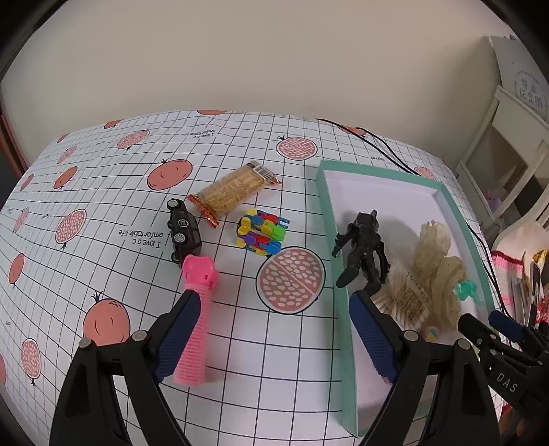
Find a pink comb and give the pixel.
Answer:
(200, 324)

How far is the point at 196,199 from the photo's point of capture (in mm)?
217

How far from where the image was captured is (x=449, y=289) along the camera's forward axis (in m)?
0.134

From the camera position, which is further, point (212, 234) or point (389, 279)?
point (212, 234)

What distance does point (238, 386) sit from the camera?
5.38 inches

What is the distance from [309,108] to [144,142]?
0.349 m

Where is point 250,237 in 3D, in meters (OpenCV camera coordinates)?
(-0.020, 0.001, 0.180)

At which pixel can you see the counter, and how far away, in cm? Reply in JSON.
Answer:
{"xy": [103, 192], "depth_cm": 23.9}

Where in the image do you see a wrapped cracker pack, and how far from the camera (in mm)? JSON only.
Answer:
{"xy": [233, 192], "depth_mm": 215}

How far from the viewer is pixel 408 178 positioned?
26.3 centimetres

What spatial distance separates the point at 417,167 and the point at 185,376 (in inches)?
18.48

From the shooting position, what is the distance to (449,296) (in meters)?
0.134

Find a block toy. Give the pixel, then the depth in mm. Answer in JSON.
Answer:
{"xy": [263, 232], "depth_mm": 182}

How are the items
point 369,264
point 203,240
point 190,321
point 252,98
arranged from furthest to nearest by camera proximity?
point 252,98, point 203,240, point 369,264, point 190,321

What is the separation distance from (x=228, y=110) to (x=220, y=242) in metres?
0.320

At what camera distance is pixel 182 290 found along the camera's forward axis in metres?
0.178

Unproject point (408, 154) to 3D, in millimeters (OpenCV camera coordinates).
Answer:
(280, -169, 350)

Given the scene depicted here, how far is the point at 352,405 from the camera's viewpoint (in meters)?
0.111

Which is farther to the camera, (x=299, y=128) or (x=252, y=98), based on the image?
(x=252, y=98)

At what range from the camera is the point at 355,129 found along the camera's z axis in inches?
14.66

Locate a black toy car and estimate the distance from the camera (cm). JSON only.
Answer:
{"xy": [184, 230], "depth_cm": 17.8}

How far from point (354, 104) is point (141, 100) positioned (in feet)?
1.719
